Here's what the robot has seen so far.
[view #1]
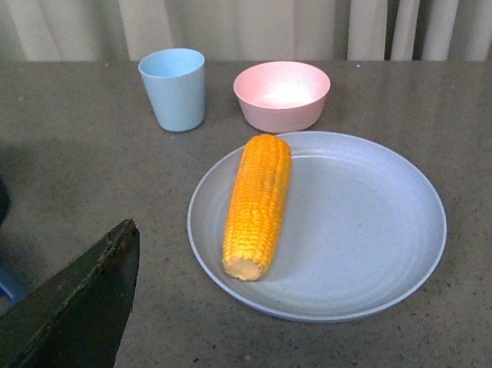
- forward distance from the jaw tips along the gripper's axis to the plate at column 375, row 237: 220 mm
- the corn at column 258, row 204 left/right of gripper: Left
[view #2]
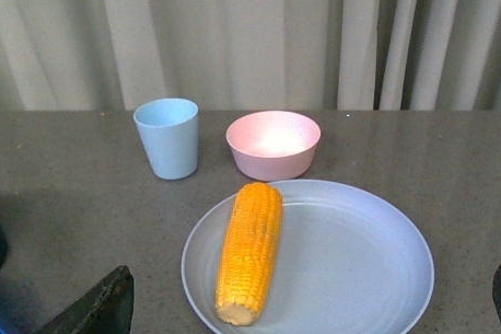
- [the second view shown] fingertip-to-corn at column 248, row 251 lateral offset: Left: 32 mm
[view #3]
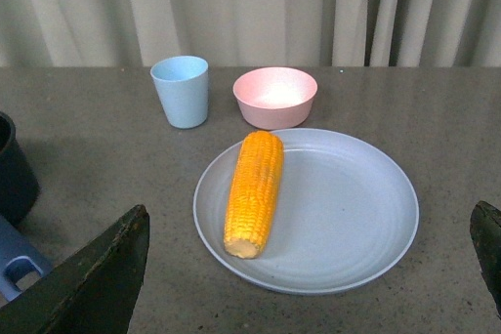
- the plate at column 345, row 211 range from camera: 409 mm
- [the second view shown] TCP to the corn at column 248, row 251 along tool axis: 218 mm
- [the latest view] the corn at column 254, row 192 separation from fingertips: 280 mm
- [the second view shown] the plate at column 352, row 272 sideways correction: Right: 63 mm
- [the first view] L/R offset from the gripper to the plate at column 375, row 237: Right: 71 mm
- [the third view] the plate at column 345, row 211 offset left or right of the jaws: Right: 63 mm
